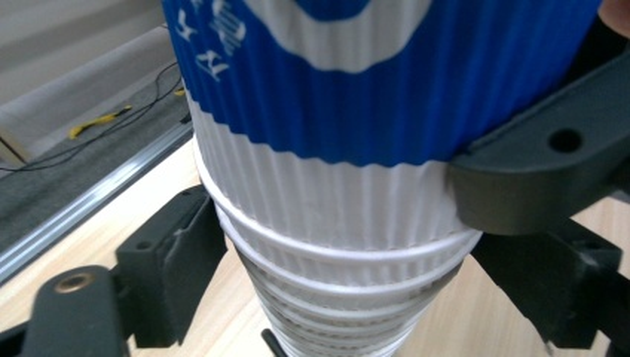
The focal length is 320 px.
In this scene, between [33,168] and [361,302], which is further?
[33,168]

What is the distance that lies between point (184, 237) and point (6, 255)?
1.41 metres

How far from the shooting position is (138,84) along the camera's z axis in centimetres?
170.4

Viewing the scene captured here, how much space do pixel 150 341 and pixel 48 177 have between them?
1574 mm

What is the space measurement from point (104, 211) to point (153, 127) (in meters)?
1.21

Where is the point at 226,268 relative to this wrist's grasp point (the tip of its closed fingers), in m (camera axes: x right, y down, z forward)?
(-0.109, 0.093, 0.247)

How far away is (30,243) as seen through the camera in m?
1.08

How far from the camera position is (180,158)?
0.47 m

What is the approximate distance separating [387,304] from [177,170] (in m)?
0.44

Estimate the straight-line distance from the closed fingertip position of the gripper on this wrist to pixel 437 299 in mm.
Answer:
282

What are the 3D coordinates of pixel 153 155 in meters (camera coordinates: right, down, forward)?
(-0.684, -0.098, 1.355)

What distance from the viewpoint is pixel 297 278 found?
6.7cm

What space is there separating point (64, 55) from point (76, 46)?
0.204 ft

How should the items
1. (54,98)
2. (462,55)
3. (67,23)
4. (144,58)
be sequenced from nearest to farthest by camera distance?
(462,55)
(67,23)
(54,98)
(144,58)

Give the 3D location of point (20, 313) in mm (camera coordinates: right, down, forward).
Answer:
(-301, 137, 327)

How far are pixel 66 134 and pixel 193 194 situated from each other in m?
1.74

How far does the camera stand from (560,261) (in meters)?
0.06

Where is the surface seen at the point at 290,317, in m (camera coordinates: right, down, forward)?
(-0.007, 0.037, 0.086)

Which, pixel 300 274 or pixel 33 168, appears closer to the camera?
pixel 300 274

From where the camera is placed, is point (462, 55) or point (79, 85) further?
point (79, 85)

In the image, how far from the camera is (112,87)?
166.9 cm

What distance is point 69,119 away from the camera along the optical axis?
58.83 inches

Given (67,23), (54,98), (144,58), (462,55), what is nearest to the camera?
(462,55)

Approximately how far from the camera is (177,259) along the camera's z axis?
0.07m

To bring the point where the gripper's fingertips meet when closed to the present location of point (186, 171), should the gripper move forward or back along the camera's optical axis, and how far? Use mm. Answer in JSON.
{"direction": "forward", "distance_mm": 338}

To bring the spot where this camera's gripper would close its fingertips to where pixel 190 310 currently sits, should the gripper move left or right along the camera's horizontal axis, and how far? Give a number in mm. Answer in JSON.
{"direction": "left", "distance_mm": 39}

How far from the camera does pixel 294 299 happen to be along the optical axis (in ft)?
0.25
